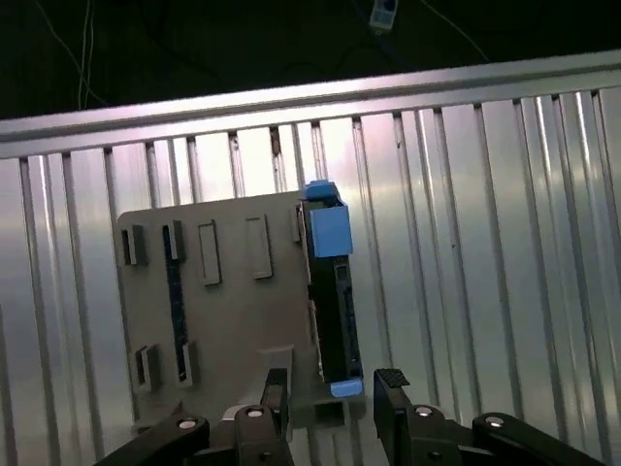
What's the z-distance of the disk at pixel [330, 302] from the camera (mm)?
Roughly 210 mm from the viewpoint.
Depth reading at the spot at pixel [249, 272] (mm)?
355 mm, roughly.
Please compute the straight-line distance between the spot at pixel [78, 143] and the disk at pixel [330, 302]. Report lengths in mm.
I'd say 305 mm.
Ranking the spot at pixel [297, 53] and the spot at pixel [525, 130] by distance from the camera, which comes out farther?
The spot at pixel [297, 53] is further away.
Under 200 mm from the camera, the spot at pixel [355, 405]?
no
